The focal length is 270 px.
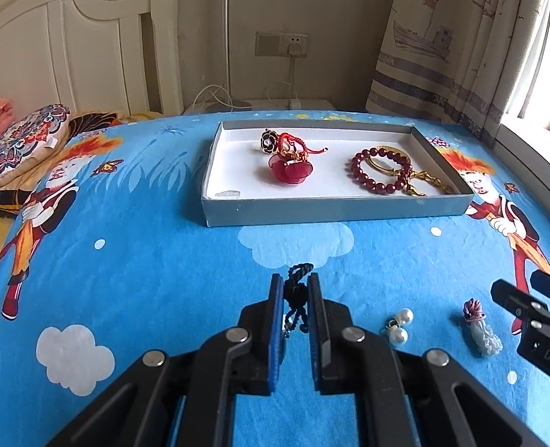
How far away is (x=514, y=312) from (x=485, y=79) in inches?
19.61

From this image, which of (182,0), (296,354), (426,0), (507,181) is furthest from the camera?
(182,0)

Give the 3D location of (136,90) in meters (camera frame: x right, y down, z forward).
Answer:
(-0.493, -0.453, 0.778)

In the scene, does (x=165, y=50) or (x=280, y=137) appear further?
(x=165, y=50)

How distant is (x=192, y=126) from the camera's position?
0.386 meters

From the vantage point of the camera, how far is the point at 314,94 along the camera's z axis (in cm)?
89.4

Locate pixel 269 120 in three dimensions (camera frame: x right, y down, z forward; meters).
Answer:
(-0.008, -0.139, 0.350)

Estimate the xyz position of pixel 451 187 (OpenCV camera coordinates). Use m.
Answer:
(0.218, -0.044, 0.284)

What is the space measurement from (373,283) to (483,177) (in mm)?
301

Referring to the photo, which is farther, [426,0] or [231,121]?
[426,0]

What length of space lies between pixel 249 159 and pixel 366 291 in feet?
0.691

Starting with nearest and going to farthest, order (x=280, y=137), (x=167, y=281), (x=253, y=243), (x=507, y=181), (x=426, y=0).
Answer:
(x=167, y=281) → (x=253, y=243) → (x=280, y=137) → (x=507, y=181) → (x=426, y=0)

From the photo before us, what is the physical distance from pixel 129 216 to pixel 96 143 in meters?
0.213

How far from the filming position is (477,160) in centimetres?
36.7

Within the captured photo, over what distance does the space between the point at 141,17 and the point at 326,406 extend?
1.008m

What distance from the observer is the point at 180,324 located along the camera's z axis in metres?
0.180

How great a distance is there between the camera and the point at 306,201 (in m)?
0.232

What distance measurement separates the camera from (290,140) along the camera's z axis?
0.321 metres

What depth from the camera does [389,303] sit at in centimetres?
19.3

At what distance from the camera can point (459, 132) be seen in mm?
450

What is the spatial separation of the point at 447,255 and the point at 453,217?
0.222 ft

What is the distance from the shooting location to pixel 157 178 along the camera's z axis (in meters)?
0.301
